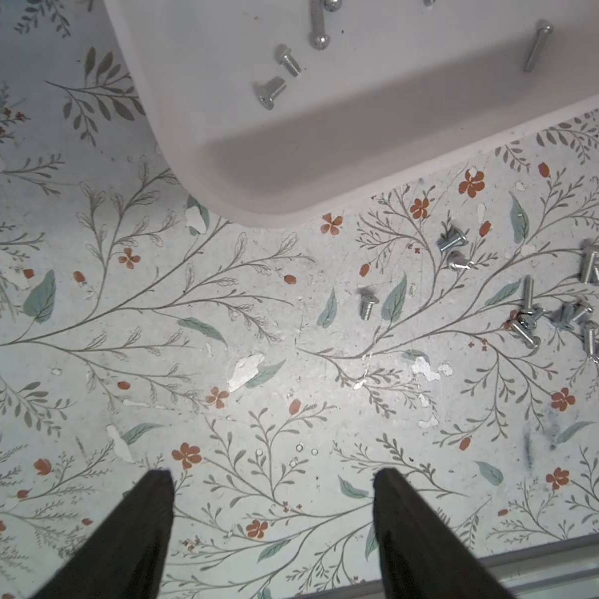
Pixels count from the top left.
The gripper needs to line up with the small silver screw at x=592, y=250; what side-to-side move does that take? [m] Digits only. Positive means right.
+0.205
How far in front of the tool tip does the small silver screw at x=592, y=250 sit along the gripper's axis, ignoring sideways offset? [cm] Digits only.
14.7
